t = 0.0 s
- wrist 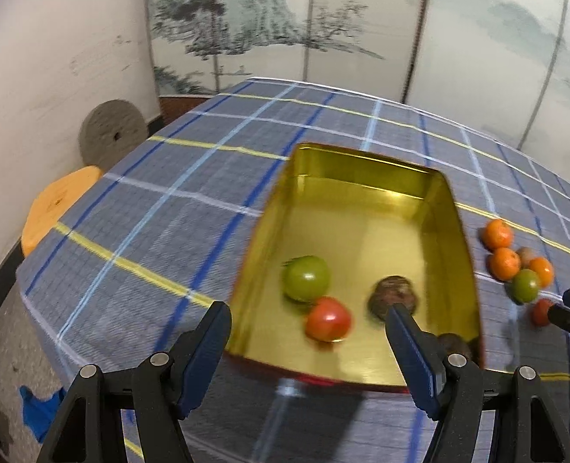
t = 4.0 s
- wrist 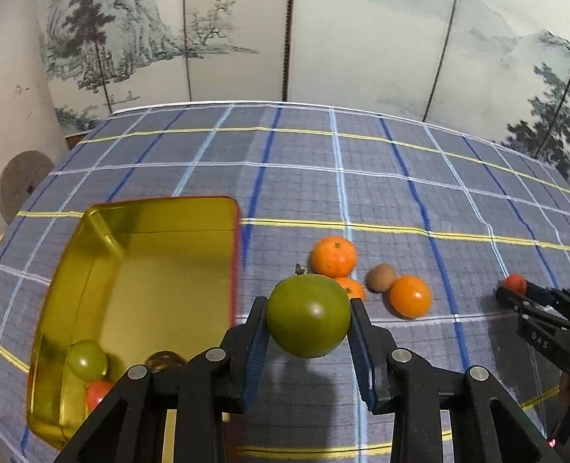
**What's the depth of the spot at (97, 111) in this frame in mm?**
about 1058 millimeters

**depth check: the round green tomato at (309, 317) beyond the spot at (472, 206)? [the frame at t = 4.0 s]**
no

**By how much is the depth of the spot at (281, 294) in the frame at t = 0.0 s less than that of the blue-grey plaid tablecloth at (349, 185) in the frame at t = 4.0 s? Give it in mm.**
118 millimeters

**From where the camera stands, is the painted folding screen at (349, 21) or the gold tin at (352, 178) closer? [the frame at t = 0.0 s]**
the gold tin

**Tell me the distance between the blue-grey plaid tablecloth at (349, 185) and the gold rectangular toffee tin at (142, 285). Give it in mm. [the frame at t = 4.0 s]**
about 270 millimeters

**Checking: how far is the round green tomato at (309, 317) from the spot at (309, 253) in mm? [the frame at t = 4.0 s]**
about 164 millimeters

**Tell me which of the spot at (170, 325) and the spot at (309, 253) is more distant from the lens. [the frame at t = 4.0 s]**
the spot at (309, 253)

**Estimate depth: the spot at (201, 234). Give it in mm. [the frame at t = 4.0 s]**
about 270 millimeters

